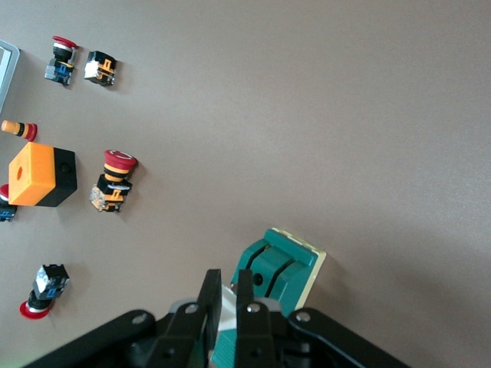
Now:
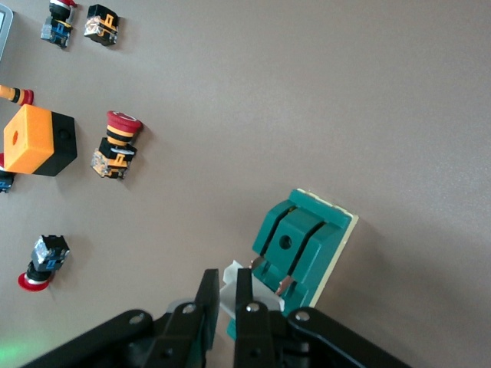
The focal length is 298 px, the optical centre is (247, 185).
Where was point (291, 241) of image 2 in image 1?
[263, 278]
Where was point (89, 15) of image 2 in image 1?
[89, 59]
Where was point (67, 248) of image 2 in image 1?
[67, 277]
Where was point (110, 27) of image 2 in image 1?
[108, 71]
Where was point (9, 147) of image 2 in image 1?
[14, 182]
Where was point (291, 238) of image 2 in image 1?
[263, 275]
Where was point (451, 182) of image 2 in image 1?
[403, 222]
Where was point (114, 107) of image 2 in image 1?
[111, 144]
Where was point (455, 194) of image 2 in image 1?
[406, 233]
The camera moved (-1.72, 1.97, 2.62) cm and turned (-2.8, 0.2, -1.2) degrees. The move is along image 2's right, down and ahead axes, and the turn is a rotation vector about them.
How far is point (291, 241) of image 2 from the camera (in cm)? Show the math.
Match in image 1: (263, 278)
Lens distortion: small
With the camera's turn undone = (263, 278) rotated by (2.8, -0.2, 1.2) degrees = (260, 263)
Disparity in x = 260 - 291 = -31 px
Pixels from centre = 260 - 247 = 13 px
Depth = (focal length · move right - pixels from centre · move ahead) / disparity = (298 · (-1.72) - 13 · 2.62) / (-31) = (-512.56 - 34.06) / (-31) = -546.62 / (-31) = 17.6 cm
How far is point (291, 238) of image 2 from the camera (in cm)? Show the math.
Match in image 1: (263, 275)
Lens distortion: small
With the camera's turn undone = (263, 275) rotated by (2.8, -0.2, 1.2) degrees = (260, 260)
Disparity in x = 260 - 291 = -31 px
Pixels from centre = 260 - 247 = 13 px
Depth = (focal length · move right - pixels from centre · move ahead) / disparity = (298 · (-1.72) - 13 · 2.62) / (-31) = (-512.56 - 34.06) / (-31) = -546.62 / (-31) = 17.6 cm
